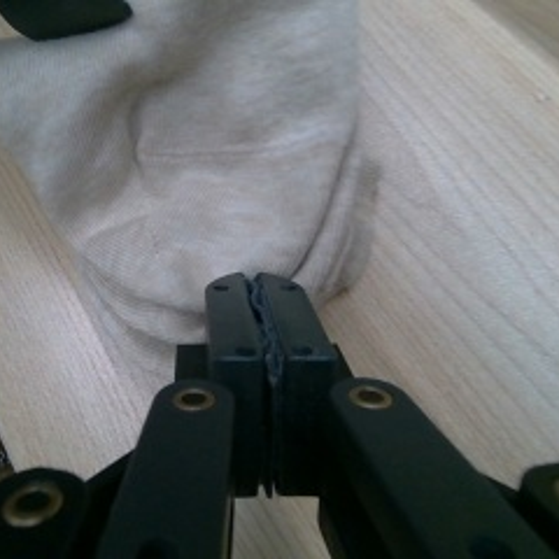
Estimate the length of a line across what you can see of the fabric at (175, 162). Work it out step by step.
Actual size: about 8.3 cm
Opposite edges: (54, 223), (356, 72)
Size in the image = sqrt((356 - 54)^2 + (223 - 72)^2) = 338 px
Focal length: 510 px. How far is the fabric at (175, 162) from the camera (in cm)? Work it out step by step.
Distance = focal length * actual size / size in the image = 510 * 8.3 / 338 = 12.5 cm
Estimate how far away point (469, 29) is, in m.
0.134
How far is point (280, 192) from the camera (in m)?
0.107
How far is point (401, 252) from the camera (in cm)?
12.1
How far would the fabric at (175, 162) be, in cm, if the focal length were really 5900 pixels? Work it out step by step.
Distance = focal length * actual size / size in the image = 5900 * 8.3 / 338 = 144.9 cm
